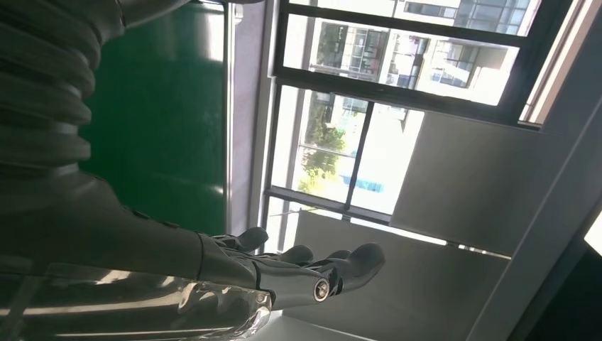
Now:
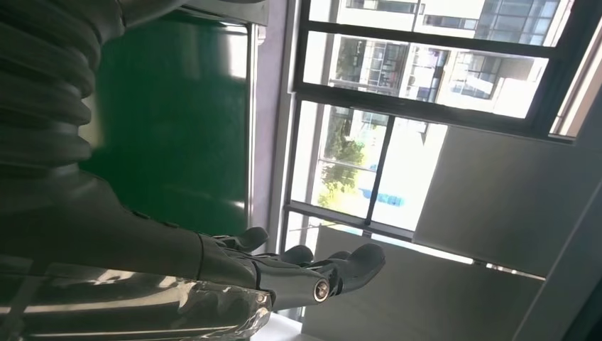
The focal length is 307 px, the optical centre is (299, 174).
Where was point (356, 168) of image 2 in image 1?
[337, 154]
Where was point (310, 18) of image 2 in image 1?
[290, 1]
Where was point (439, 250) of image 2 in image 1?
[415, 233]
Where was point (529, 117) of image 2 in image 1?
[501, 105]
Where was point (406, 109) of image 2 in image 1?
[386, 95]
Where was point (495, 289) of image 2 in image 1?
[467, 269]
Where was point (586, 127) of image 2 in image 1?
[552, 115]
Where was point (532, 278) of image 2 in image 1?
[499, 258]
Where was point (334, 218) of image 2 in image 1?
[314, 203]
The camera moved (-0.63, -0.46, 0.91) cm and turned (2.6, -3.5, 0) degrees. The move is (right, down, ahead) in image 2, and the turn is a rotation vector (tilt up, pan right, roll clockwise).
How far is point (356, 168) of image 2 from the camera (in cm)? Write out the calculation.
In image 1: (337, 154)
Lens distortion: small
Without the rotation = (337, 154) rotated by (-2.6, 3.5, 0) degrees = (356, 168)
Parallax in x = 356 − 356 = 0 px, too small to triangulate
Depth ≈ 249.1 cm
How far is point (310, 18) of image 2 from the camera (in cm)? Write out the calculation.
In image 1: (290, 1)
Lens distortion: small
Without the rotation = (290, 1) rotated by (-2.6, 3.5, 0) degrees = (309, 19)
Parallax in x = 309 − 310 = -1 px, too small to triangulate
Depth ≈ 221.3 cm
